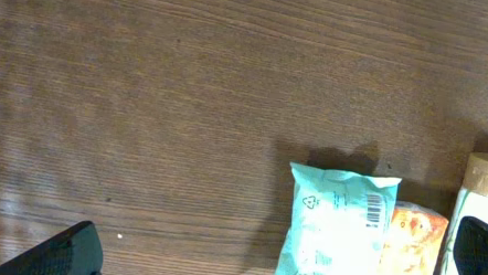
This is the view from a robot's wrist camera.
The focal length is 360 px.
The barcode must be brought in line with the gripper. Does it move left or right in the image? left
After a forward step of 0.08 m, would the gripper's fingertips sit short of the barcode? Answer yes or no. yes
